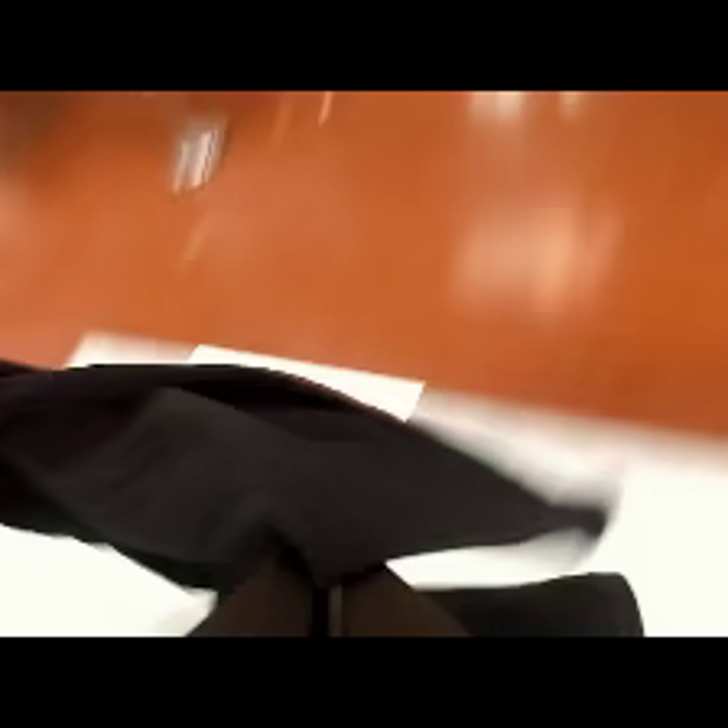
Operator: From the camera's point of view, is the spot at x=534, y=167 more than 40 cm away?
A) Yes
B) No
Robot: A)
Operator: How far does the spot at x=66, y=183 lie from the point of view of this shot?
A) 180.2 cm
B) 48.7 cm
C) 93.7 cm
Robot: C)
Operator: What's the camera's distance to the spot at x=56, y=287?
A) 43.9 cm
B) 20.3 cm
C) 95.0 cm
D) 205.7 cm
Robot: C)
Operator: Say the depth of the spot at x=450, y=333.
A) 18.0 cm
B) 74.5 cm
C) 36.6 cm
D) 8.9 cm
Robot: B)
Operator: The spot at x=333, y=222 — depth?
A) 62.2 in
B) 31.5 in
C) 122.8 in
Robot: B)
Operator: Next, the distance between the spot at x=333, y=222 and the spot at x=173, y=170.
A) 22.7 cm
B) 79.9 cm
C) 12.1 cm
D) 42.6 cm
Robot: A)
